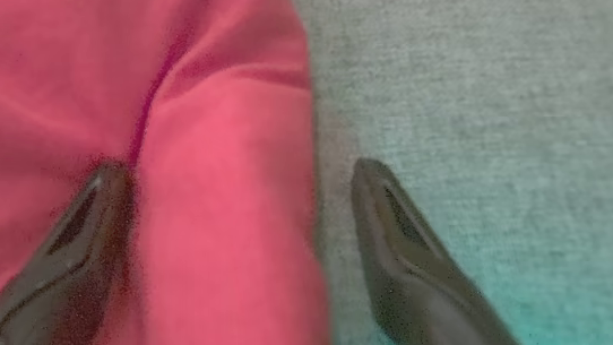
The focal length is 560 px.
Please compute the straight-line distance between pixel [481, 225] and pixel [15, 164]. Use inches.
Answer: About 3.1 inches.
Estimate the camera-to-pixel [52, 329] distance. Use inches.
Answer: About 2.8 inches.
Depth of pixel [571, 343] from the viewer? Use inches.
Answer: About 3.6 inches.
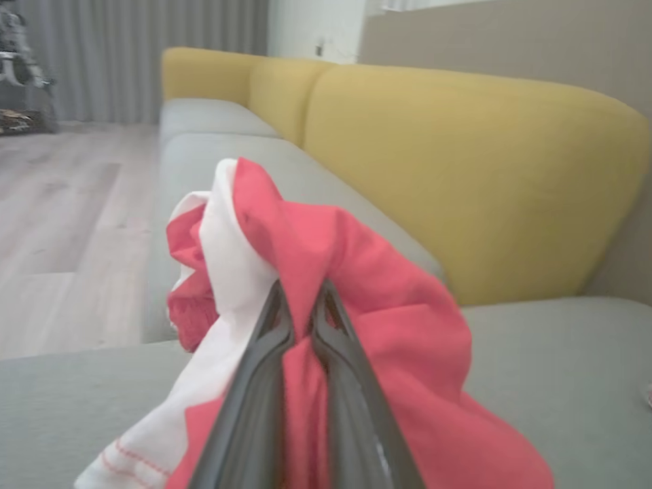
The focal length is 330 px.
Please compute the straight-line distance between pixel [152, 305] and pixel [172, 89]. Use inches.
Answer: About 96.4 inches.
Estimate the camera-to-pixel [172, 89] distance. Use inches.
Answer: About 95.1 inches.
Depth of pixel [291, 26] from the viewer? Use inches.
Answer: About 99.7 inches.
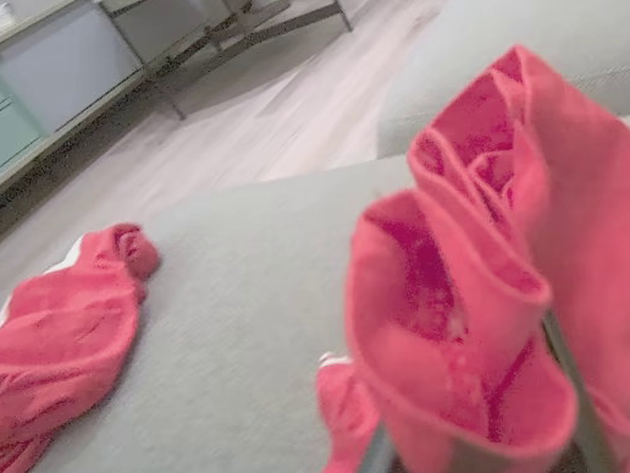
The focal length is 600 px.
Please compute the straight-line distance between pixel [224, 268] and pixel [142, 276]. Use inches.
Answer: About 3.6 inches.
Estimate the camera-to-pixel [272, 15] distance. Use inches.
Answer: About 130.7 inches.
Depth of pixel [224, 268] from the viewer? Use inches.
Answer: About 18.7 inches.
